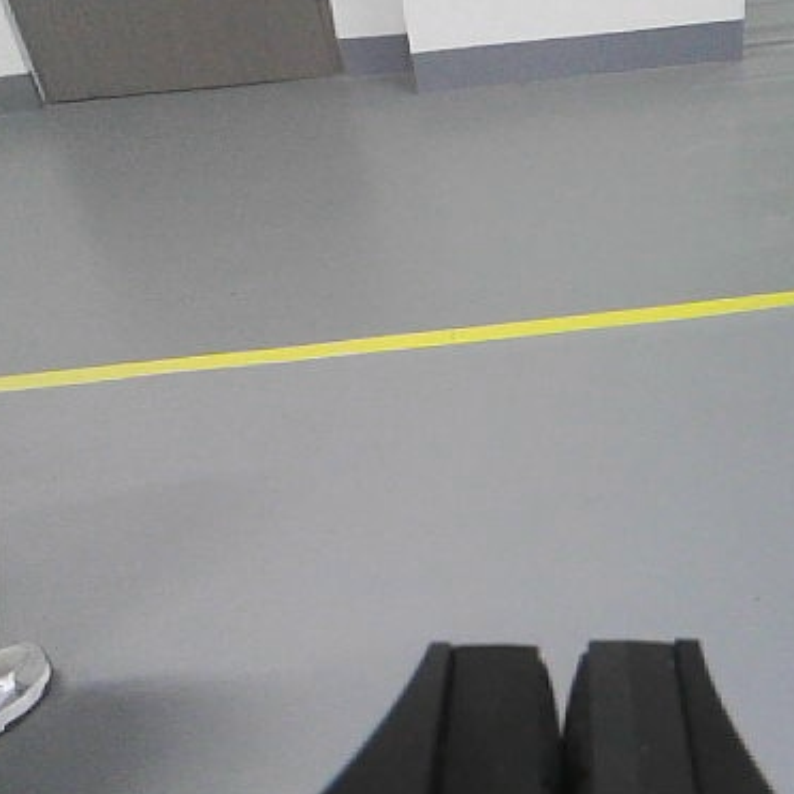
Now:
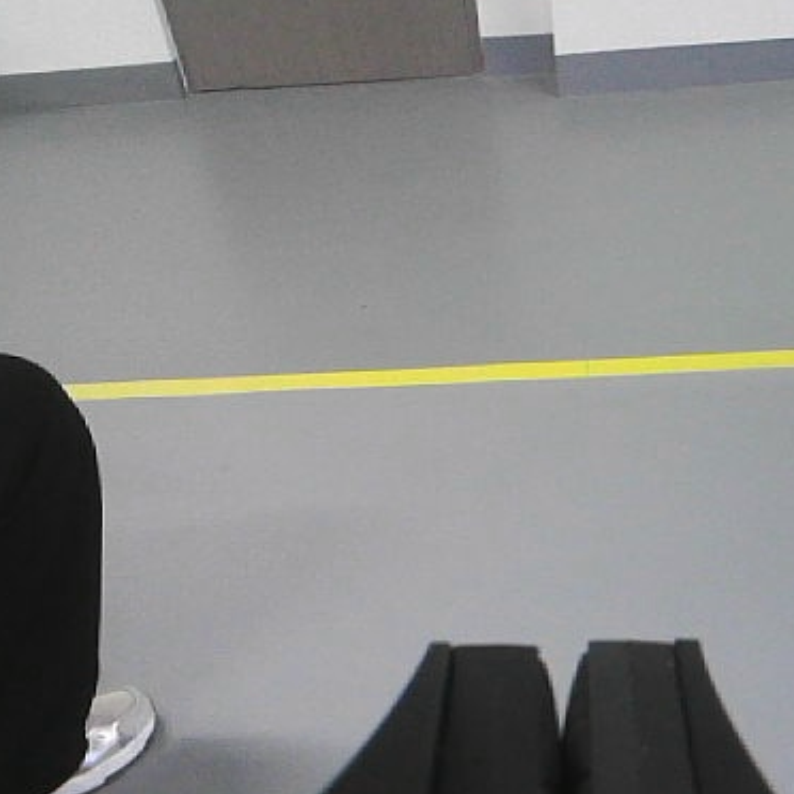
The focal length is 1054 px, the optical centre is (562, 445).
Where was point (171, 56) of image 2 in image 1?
[26, 68]
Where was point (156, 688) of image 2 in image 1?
[50, 642]
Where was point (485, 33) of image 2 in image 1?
[341, 34]
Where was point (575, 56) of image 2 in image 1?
[430, 54]
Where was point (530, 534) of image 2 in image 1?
[403, 484]
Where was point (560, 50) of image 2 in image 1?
[415, 48]
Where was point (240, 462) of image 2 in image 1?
[119, 441]
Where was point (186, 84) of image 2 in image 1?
[43, 95]
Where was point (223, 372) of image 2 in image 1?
[97, 362]
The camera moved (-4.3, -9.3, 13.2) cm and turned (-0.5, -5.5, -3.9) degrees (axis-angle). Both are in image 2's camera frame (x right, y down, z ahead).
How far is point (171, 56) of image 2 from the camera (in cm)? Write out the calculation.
In image 1: (26, 68)
Lens distortion: small
With the camera's turn undone = (26, 68) rotated by (0.5, 5.5, 3.9) degrees = (172, 42)
Disparity in y = 42 - 56 = -14 px
Pixels from centre = 42 - 445 = -403 px
Depth = (focal length * move down - pixels from centre * move ahead) / disparity = (1054 * (-9.3) - (-403) * 13.2) / (-14) = (-9802.2 - (-5319.6)) / (-14) = -4482.6 / (-14) = 320.2 cm
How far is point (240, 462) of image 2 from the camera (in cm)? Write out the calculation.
In image 1: (119, 441)
Lens distortion: small
With the camera's turn undone = (119, 441) rotated by (0.5, 5.5, 3.9) degrees = (235, 406)
Disparity in y = 406 - 462 = -56 px
Pixels from centre = 406 - 445 = -39 px
Depth = (focal length * move down - pixels from centre * move ahead) / disparity = (1054 * (-9.3) - (-39) * 13.2) / (-56) = (-9802.2 - (-514.8)) / (-56) = -9287.4 / (-56) = 165.8 cm
